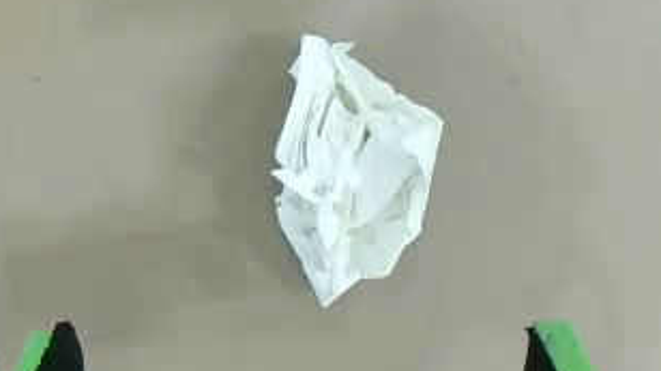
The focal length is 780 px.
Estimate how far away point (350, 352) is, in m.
0.210
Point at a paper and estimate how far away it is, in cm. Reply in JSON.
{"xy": [355, 151], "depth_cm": 18.5}
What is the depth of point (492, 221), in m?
0.204
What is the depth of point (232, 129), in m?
0.195
